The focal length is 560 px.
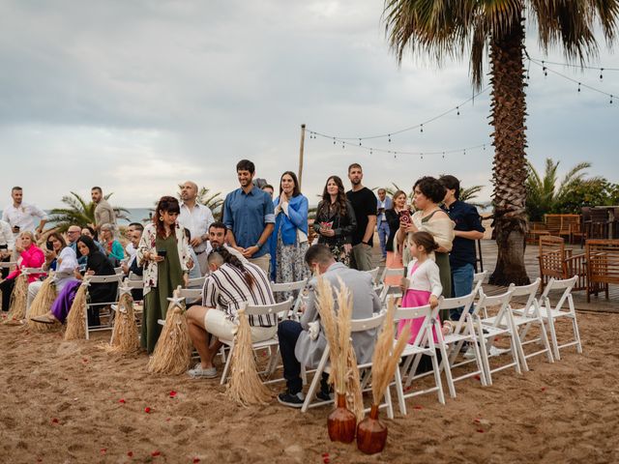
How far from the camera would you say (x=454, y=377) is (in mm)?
4945

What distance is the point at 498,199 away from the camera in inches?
383

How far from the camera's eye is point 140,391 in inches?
184

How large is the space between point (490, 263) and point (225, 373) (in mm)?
10696

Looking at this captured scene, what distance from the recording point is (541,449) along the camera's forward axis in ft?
11.3

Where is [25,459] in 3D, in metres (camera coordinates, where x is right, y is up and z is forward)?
(-1.73, -1.39, 3.41)

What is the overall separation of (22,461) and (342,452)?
193cm

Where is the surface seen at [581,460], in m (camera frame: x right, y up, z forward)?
(1.59, -1.34, 3.27)

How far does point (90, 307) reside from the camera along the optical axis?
7.24m

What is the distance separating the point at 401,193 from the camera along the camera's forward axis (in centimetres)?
755

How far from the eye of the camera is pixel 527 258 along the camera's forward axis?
48.8ft

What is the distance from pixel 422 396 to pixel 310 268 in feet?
4.53

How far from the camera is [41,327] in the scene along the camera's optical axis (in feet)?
24.0

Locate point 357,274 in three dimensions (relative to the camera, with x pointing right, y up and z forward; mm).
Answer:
(344, -302, 4020)

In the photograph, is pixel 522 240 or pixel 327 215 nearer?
pixel 327 215

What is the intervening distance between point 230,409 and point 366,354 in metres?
1.12

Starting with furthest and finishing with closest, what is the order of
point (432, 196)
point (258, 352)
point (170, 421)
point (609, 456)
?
point (258, 352) → point (432, 196) → point (170, 421) → point (609, 456)

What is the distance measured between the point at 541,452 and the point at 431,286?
1.54 m

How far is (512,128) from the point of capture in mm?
9500

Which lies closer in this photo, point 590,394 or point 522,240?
point 590,394

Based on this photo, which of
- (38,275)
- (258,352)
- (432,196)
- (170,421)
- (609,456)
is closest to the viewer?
(609,456)

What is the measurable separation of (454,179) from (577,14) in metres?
5.81

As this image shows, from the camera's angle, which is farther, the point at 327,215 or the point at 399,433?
the point at 327,215
